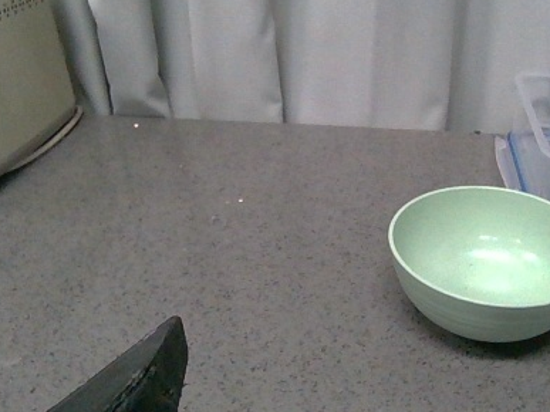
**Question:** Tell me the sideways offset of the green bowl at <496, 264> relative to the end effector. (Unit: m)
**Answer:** right by 0.093

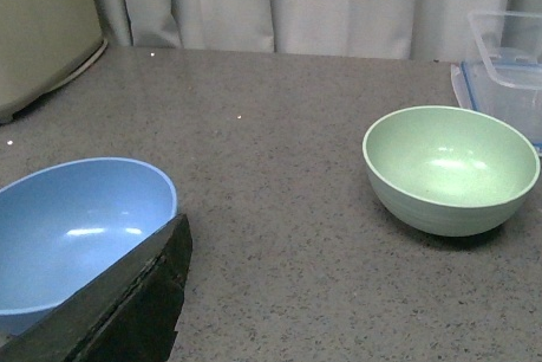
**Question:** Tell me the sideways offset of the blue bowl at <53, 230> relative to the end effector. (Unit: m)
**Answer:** left by 0.222

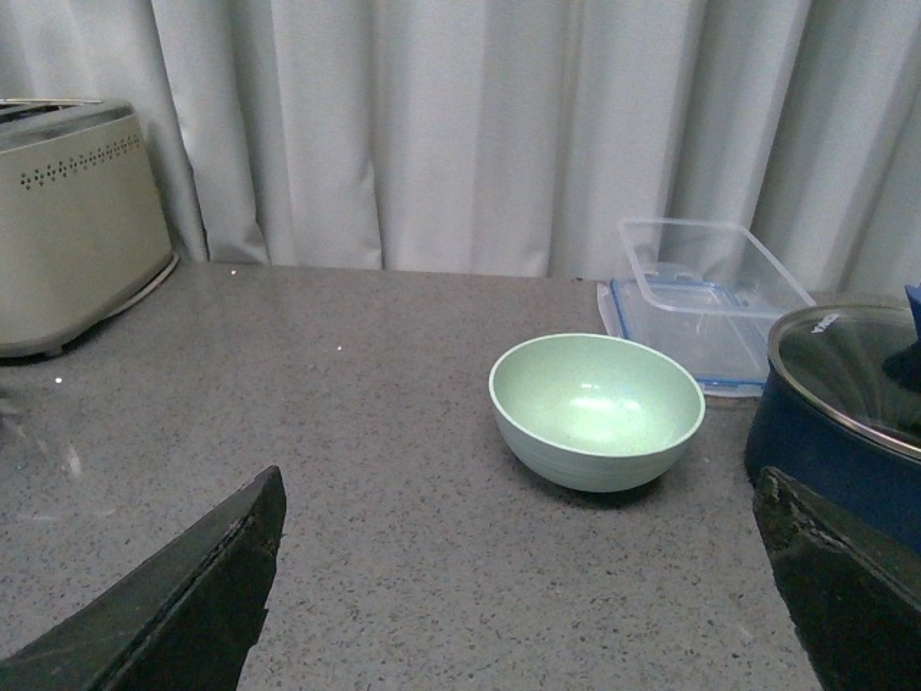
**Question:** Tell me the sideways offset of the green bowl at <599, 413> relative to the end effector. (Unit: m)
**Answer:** right by 0.093

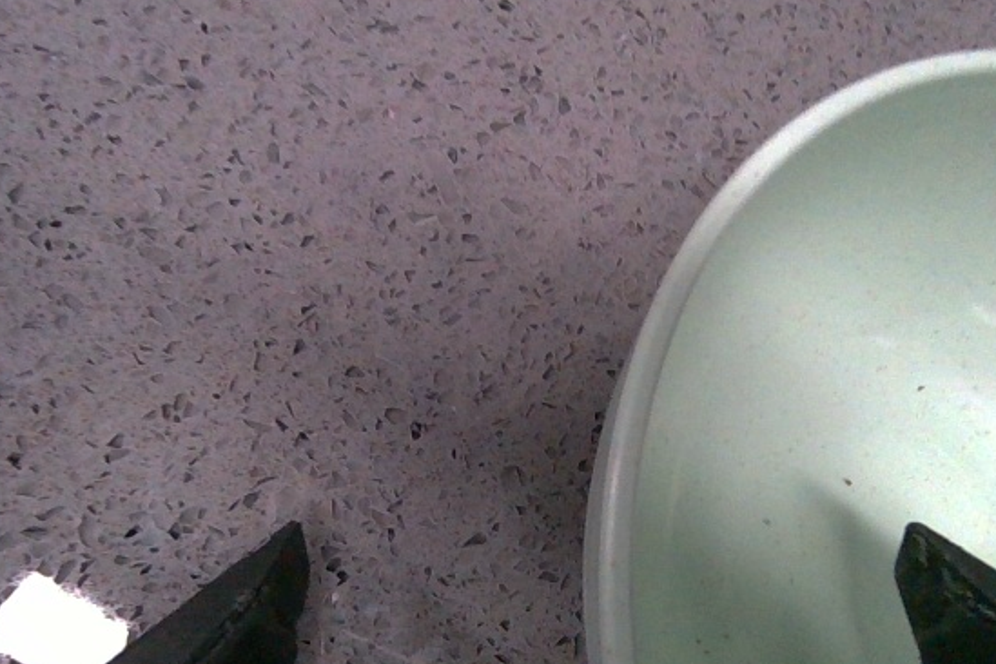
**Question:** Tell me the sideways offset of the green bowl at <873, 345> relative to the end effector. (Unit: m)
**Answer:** right by 0.053

